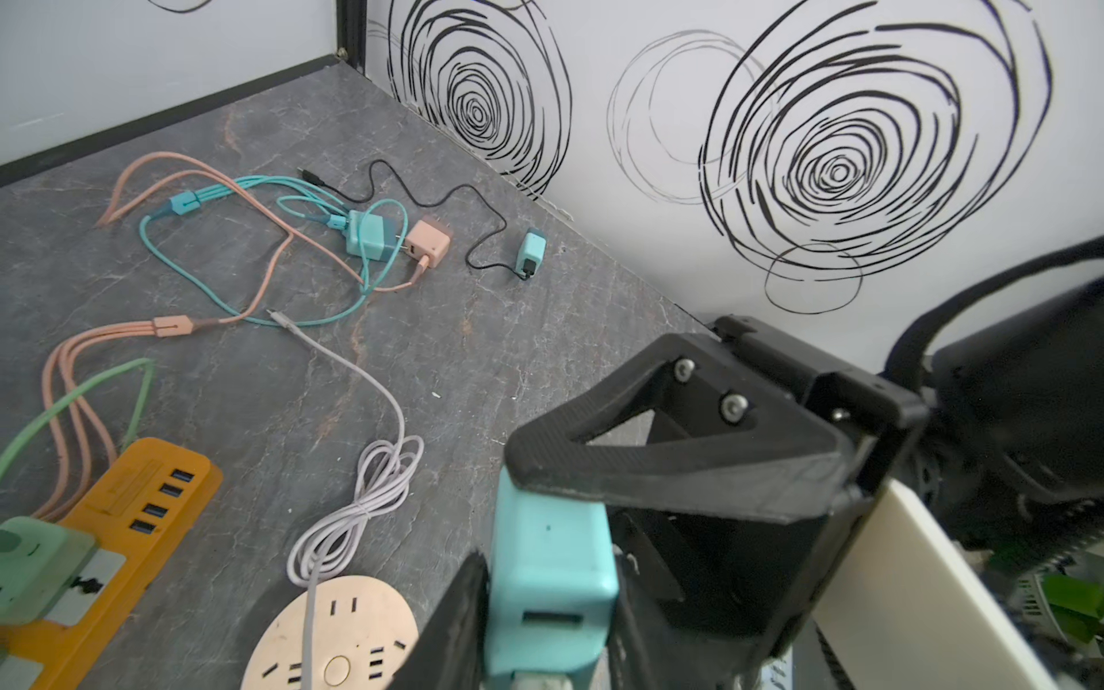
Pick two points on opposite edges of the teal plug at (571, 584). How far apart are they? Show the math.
True size ≈ 2.6 cm
Opposite edges: (490, 578), (619, 588)
Size in the image = √((619 − 490)² + (588 − 578)²) = 129 px
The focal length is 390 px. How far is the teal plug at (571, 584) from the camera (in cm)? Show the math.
Depth = focal length × true size / size in the image = 390 × 2.6 / 129 = 7.9 cm
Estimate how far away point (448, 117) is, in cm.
63.0
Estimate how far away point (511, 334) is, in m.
0.454
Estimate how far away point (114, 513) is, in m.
0.236
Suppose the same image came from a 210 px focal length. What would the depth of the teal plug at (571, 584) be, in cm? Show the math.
Depth = focal length × true size / size in the image = 210 × 2.6 / 129 = 4.2 cm
